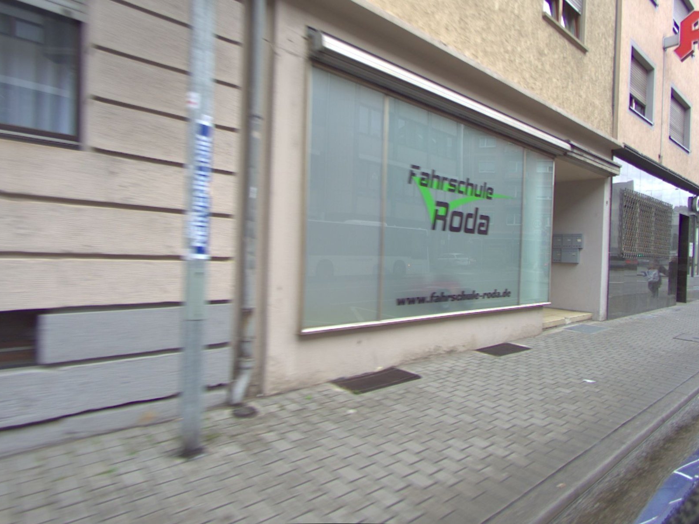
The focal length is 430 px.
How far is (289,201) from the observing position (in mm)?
4144

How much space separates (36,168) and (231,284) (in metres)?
1.69

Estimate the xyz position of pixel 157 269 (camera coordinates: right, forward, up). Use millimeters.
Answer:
(-1486, 3323, -58)

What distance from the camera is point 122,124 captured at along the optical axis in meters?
3.14

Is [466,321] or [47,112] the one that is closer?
[47,112]

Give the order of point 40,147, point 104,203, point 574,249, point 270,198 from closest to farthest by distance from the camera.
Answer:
point 40,147
point 104,203
point 270,198
point 574,249

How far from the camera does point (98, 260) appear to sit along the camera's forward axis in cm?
306

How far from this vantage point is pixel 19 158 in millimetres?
2736

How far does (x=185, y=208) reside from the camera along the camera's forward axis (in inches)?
137

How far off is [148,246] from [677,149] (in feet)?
49.9

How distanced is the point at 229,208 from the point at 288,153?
2.67ft

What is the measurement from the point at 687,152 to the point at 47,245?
55.6ft

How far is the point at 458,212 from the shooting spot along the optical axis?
19.3ft

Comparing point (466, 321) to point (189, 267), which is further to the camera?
point (466, 321)

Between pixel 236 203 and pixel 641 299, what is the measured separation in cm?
1126

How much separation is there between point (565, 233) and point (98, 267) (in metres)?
9.93

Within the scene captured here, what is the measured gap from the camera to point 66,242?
292 cm

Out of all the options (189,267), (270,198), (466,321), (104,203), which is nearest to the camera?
(104,203)

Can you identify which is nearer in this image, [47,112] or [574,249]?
[47,112]

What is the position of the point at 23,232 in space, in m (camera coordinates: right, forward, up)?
(-2.11, 2.75, 0.18)

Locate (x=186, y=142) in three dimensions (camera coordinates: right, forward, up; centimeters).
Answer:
(-131, 344, 92)

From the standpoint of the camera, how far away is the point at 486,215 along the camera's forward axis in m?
6.34

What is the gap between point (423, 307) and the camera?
5.65 meters
